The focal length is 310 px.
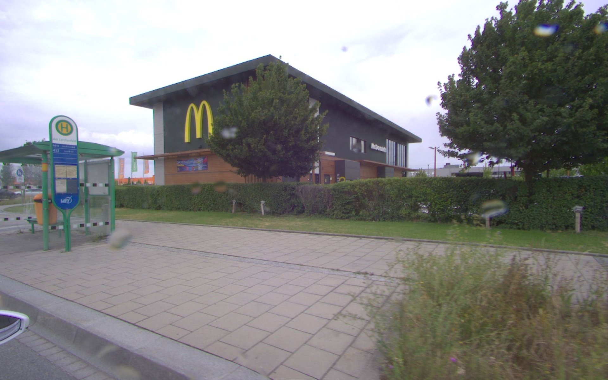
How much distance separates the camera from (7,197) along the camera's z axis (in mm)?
30908

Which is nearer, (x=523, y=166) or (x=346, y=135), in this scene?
(x=523, y=166)

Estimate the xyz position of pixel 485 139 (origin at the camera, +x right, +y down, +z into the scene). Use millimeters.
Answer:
(4506, -1352, 7714)

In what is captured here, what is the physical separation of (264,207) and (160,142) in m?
19.9

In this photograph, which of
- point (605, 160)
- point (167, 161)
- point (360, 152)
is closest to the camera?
point (605, 160)

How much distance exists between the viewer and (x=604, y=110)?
6754 mm

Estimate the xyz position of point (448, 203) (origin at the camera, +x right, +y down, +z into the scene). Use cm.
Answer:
(447, 22, 966)

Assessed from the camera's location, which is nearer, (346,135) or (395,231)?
(395,231)

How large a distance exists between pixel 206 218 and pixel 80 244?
4875 millimetres

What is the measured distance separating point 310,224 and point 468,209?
5.23m

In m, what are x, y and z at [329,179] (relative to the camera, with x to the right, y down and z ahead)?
(2.38, -1.51, 29.81)

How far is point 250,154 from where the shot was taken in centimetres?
1273

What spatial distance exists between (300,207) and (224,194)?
4526mm

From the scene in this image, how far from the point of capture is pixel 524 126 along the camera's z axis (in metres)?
7.55

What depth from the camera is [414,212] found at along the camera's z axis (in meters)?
10.8

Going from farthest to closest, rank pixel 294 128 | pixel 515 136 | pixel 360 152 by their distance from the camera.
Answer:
pixel 360 152
pixel 294 128
pixel 515 136

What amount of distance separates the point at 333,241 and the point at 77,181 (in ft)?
20.1

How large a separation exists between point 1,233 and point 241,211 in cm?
842

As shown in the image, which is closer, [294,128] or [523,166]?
[523,166]

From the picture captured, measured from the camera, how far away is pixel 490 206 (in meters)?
8.95

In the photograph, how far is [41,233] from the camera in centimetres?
988

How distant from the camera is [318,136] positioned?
47.2 feet

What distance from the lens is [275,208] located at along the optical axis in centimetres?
1341
